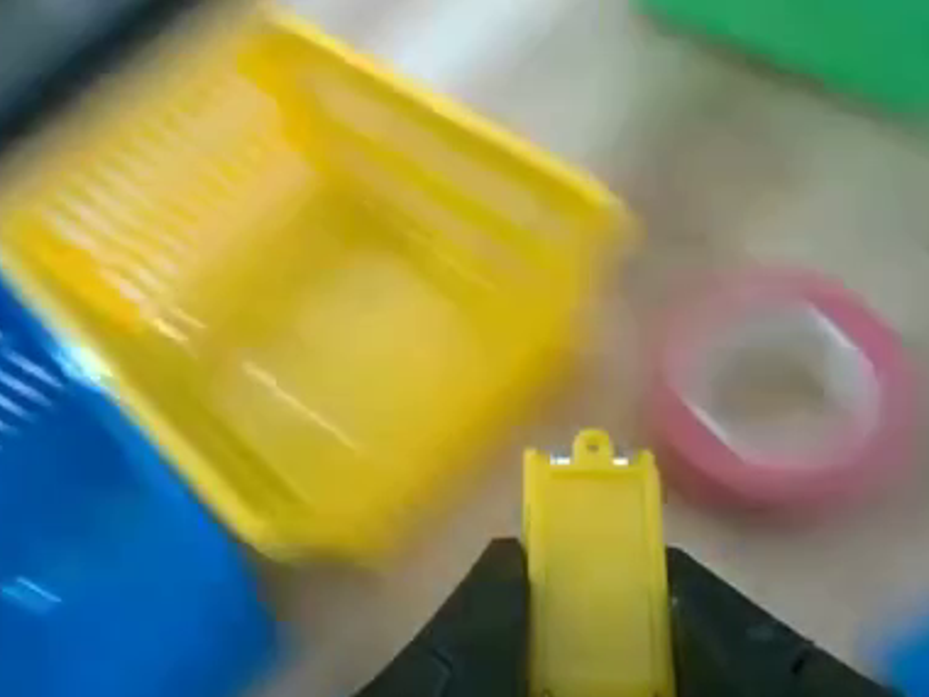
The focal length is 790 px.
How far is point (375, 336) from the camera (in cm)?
25.1
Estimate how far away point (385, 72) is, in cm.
22.2
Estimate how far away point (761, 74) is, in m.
0.274
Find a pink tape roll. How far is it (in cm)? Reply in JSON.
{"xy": [781, 390], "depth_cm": 21.8}
